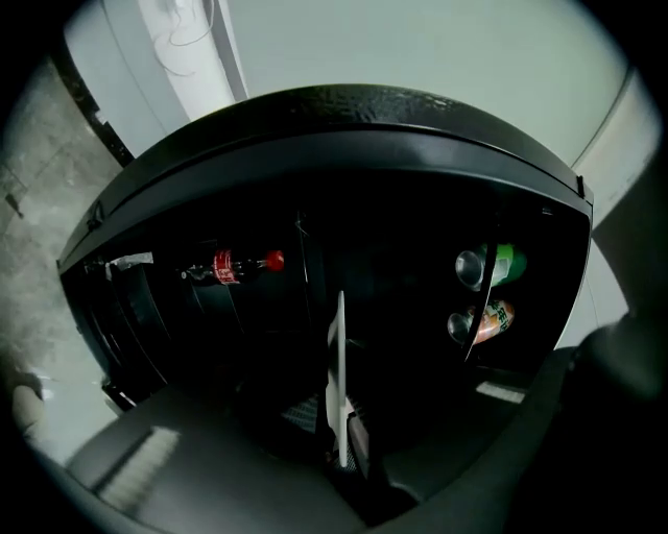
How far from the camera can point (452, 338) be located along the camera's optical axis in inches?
8.20

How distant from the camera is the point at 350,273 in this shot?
0.372m

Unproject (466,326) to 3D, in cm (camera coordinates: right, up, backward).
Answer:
(18.7, -8.9, -17.8)

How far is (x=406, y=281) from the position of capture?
0.378 m

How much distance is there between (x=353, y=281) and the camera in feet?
1.239

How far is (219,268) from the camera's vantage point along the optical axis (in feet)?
0.605

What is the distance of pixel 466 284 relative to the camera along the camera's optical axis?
0.176m

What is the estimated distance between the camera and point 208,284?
20.9 centimetres

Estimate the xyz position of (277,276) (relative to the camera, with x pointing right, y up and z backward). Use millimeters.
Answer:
(-133, -28, -351)

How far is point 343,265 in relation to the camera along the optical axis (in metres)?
0.364

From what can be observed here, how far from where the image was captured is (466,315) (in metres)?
0.181

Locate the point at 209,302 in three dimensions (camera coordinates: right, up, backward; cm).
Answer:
(-35.6, -10.8, -37.2)
